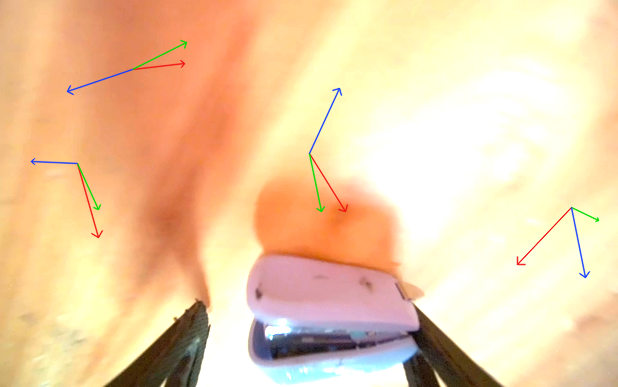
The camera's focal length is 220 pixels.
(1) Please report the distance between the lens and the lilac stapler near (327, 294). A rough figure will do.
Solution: 3 inches
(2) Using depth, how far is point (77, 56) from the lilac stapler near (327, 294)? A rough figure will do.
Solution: 4 inches
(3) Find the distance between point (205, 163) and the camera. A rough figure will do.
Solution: 3 inches
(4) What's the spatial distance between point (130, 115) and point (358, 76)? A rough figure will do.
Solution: 3 inches
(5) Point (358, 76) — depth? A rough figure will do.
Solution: 3 inches
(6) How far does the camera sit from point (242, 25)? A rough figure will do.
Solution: 3 inches
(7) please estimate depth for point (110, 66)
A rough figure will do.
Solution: 3 inches
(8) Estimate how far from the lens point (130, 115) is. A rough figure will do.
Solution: 3 inches
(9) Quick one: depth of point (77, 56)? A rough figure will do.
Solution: 3 inches
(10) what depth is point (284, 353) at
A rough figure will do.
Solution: 3 inches
